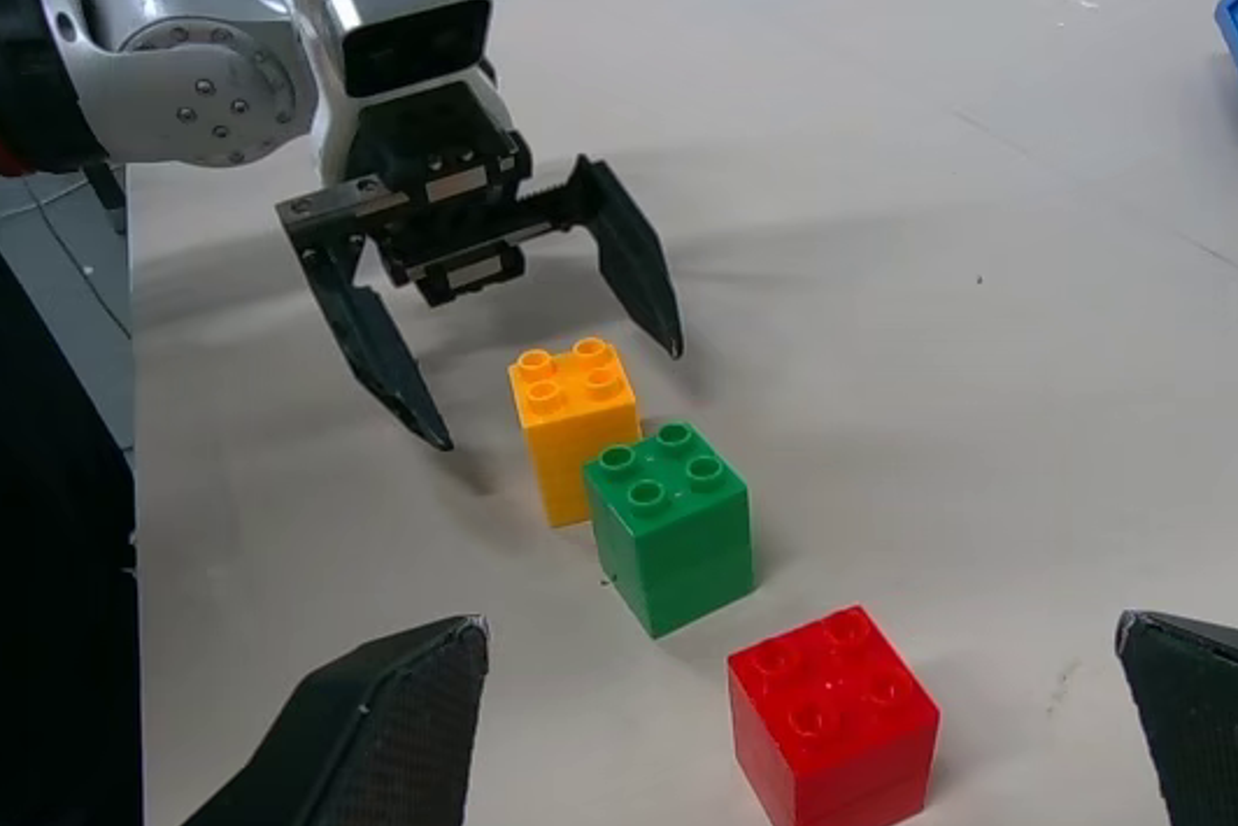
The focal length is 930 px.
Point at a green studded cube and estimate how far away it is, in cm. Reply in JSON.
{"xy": [669, 508], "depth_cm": 21.8}
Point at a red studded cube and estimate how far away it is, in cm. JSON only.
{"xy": [834, 717], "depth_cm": 17.1}
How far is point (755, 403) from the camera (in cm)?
30.8
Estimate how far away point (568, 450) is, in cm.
25.0
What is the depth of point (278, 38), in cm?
29.8
